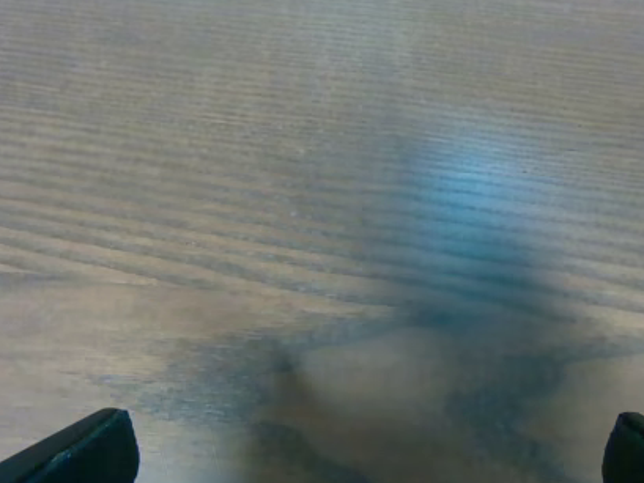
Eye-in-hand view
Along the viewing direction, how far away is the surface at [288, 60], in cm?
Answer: The depth is 23.8 centimetres.
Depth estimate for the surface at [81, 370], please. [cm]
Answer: Close to 17.8 centimetres.
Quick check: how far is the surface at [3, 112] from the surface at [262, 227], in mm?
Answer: Around 127 millimetres, point to point.
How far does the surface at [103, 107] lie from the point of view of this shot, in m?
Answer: Around 0.230 metres.
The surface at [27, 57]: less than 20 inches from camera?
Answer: yes
